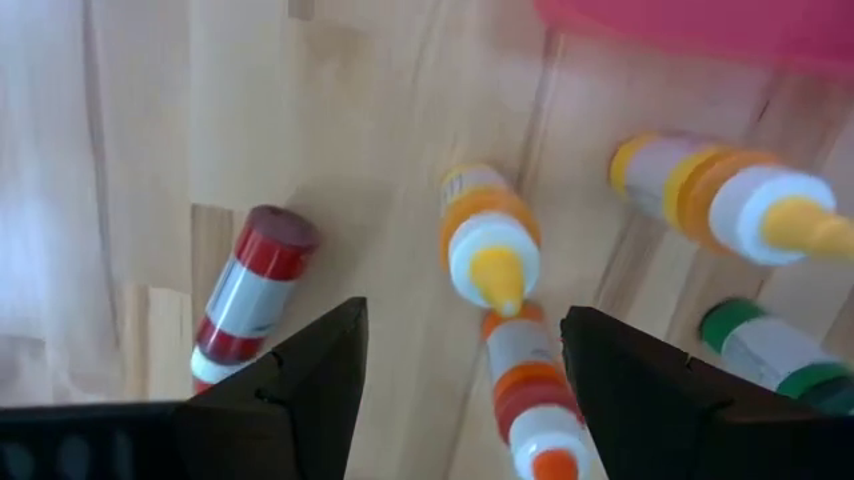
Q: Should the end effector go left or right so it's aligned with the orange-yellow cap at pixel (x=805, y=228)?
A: right
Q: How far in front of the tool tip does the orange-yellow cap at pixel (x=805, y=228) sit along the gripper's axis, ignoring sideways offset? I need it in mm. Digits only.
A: 11
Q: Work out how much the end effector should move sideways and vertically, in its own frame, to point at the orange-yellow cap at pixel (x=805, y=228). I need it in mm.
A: 89 to the right, 21 up
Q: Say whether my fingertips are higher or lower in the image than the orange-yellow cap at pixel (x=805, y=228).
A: lower
